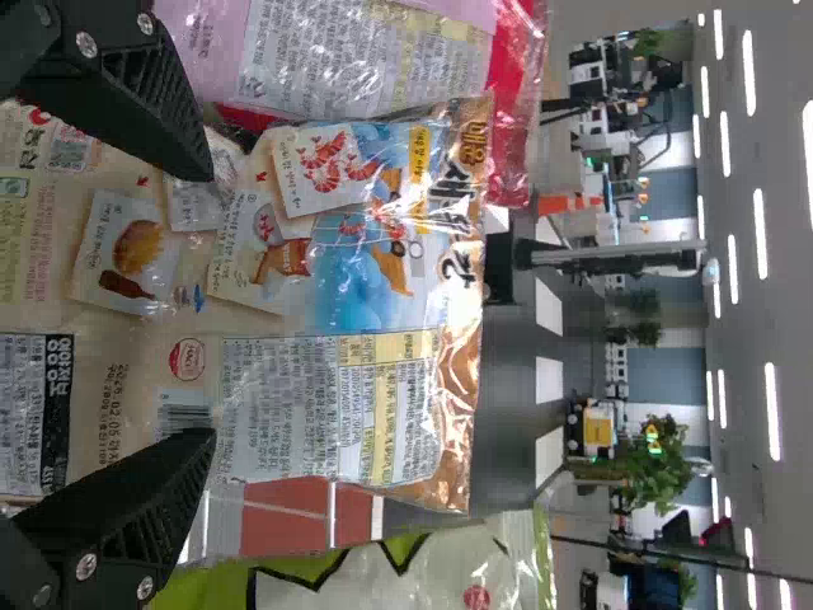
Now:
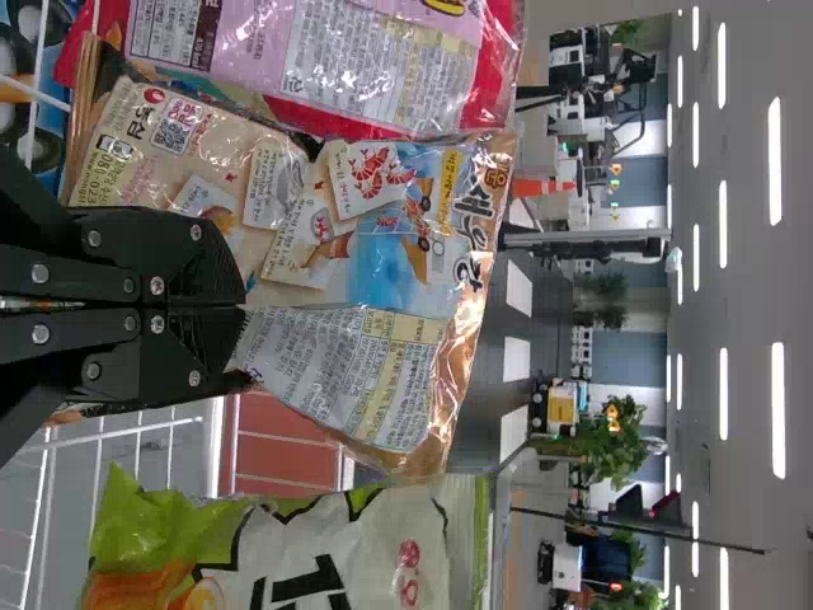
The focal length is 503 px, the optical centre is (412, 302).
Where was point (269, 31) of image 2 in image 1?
[219, 21]
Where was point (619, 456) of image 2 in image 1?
[662, 480]
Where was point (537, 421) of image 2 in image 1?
[573, 443]
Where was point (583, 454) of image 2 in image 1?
[624, 477]
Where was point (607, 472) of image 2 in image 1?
[650, 496]
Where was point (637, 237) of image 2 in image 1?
[670, 249]
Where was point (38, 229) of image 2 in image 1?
out of view
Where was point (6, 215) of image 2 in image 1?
out of view
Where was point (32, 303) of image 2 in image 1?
out of view
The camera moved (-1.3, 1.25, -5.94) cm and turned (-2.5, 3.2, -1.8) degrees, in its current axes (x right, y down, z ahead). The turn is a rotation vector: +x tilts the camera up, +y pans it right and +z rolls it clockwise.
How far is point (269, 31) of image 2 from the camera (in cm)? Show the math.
Same point in image 1: (219, 21)
Lens distortion: small
Without the rotation = (219, 21) rotated by (2.5, -3.2, 1.8) degrees = (190, -22)
Parallax in x = 190 − 269 = -79 px
Pixels from centre = 190 − 412 = -222 px
Depth = (focal length × move right − pixels from centre × move ahead) ÷ parallax = (503 × (-1.3) − (-222) × (-5.94)) ÷ (-79) = (-653.9 − 1318.68) ÷ (-79) = -1972.58 ÷ (-79) = 25.0 cm
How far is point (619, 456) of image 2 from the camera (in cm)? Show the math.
Same point in image 1: (662, 480)
Lens distortion: small
Without the rotation = (662, 480) rotated by (2.5, -3.2, 1.8) degrees = (620, 459)
Parallax in y = 459 − 456 = 3 px, too small to triangulate
Estimated depth ≈ 589.4 cm
